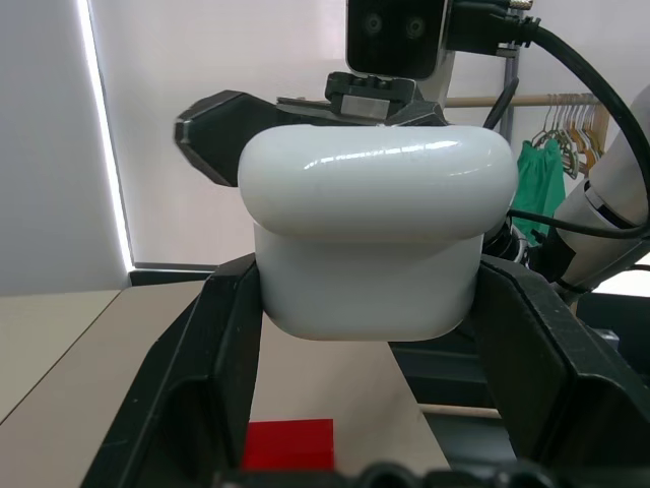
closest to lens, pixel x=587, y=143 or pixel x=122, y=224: pixel x=587, y=143
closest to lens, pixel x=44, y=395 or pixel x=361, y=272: pixel x=361, y=272
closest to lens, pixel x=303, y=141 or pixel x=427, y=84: pixel x=303, y=141
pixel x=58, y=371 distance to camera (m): 0.455
